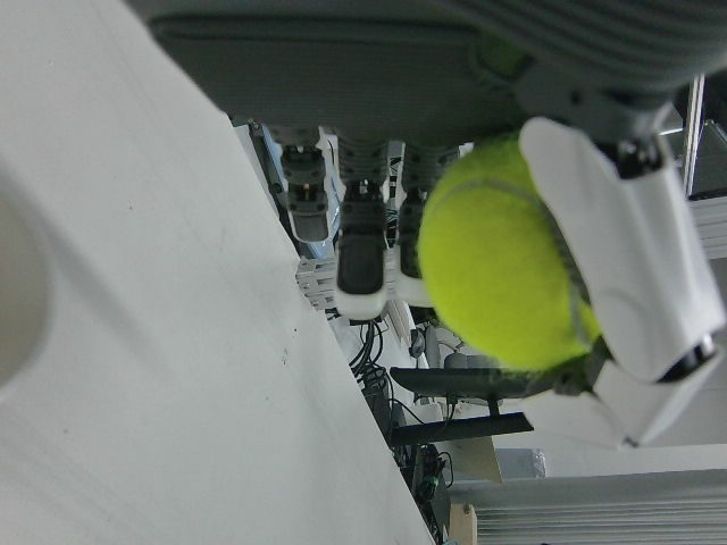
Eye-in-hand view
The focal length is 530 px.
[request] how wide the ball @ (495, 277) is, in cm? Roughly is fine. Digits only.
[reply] 3
